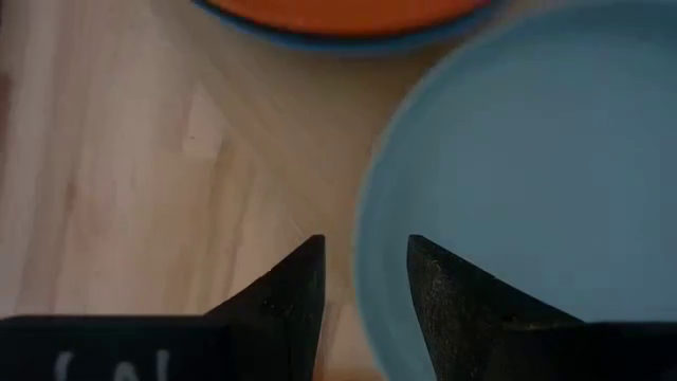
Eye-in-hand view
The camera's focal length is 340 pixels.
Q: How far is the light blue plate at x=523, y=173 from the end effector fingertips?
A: 9.8 centimeters
